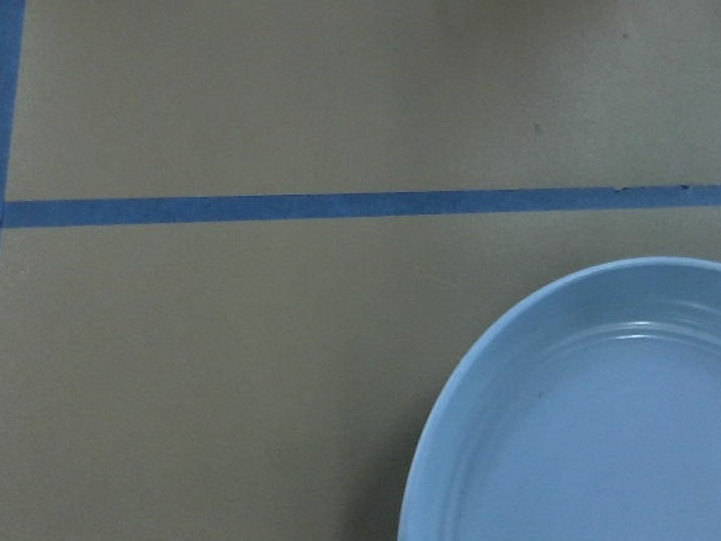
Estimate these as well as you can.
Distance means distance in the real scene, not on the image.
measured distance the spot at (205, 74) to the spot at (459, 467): 17 centimetres
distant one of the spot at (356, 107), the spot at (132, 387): The spot at (356, 107)
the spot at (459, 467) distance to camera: 18 centimetres
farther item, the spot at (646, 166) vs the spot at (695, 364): The spot at (646, 166)
